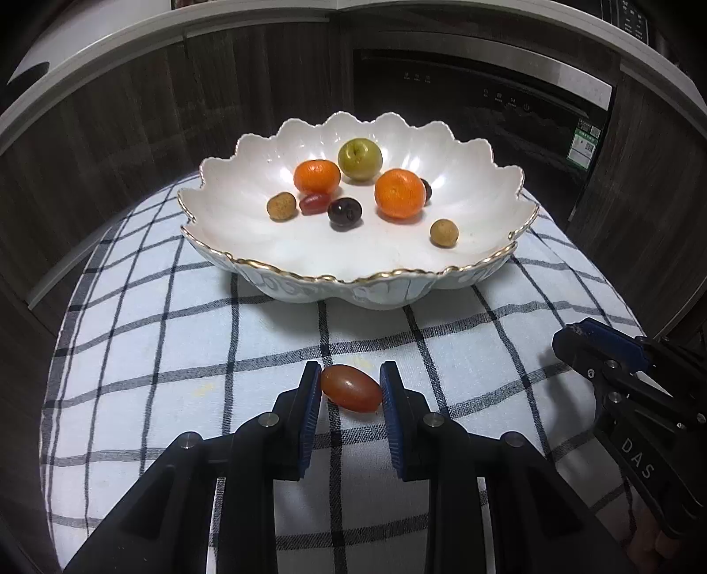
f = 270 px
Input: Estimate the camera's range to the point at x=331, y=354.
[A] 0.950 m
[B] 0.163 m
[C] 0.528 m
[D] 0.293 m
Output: [B]
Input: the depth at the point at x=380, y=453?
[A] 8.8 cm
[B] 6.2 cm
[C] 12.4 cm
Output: [C]
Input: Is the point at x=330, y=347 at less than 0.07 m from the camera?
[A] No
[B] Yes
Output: [A]
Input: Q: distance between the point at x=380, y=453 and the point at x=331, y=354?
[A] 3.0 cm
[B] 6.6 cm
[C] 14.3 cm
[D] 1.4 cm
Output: [B]
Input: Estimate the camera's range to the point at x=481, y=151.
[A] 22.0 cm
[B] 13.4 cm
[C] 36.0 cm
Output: [A]
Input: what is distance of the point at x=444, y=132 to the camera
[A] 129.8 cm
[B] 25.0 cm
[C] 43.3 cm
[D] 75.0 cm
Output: [B]
